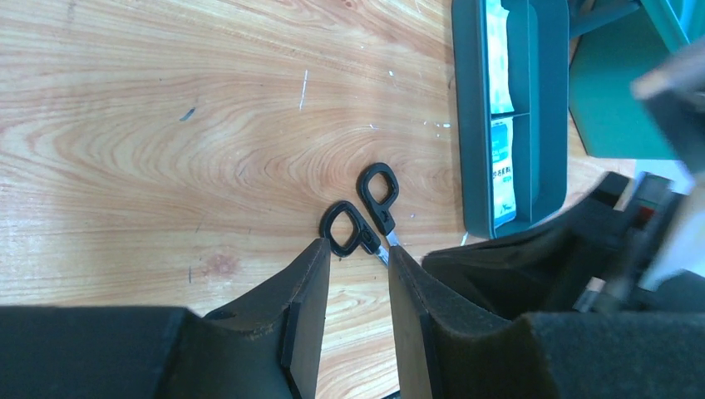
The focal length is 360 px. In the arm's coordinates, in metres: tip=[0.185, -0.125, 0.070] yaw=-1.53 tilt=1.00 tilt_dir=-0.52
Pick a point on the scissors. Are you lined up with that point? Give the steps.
Scissors: pixel (363, 237)
Spot straight below the gripper: (280, 227)
Error right in the image ~ 0.059 m
Error up in the image ~ -0.010 m
Image right, in the arm's axes = (cos(yaw), sin(yaw)) = (cos(-1.53), sin(-1.53)) = (0.041, -0.999)
Image up, in the arm's axes = (-sin(yaw), cos(yaw)) = (0.999, 0.041)
Move = error right * image right + error up * image up = 0.059 * (0.041, -0.999) + (-0.010) * (0.999, 0.041) = (-0.008, -0.059) m
New position = tip + move = (0.185, -0.125) + (-0.008, -0.059) = (0.177, -0.184) m
Distance to move = sqrt((-0.008)**2 + (-0.059)**2) = 0.060 m
Lined up (within 0.02 m)? 0.060 >= 0.02, so no
